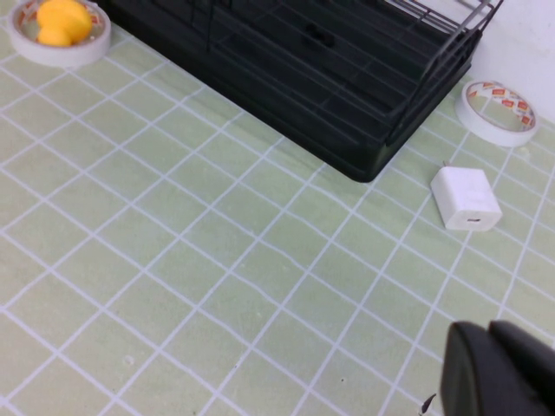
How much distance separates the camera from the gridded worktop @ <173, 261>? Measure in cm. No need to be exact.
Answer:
~39 cm
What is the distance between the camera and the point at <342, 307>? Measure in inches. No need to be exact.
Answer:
~16 in
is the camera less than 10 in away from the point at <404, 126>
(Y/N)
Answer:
N
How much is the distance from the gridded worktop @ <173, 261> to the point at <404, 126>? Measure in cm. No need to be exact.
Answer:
~26 cm
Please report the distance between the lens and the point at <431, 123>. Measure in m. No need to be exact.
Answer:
~0.57 m
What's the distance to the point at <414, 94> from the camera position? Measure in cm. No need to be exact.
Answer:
~45 cm
